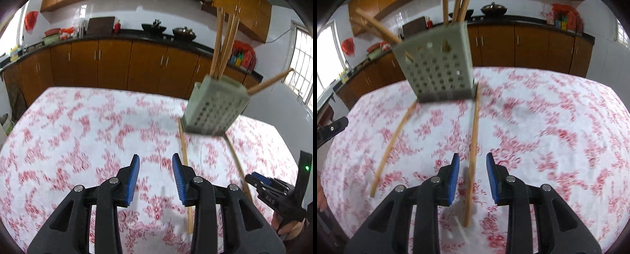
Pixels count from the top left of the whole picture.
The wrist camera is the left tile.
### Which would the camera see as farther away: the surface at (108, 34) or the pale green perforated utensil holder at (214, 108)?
The surface at (108, 34)

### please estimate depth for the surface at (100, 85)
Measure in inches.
Around 53.8 in

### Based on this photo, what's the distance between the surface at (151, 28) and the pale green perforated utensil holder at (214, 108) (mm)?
Around 1385 mm

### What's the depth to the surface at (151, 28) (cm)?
Around 105.4 cm

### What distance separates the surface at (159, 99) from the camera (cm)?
Around 36.2 cm

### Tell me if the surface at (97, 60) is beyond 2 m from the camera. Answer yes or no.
No

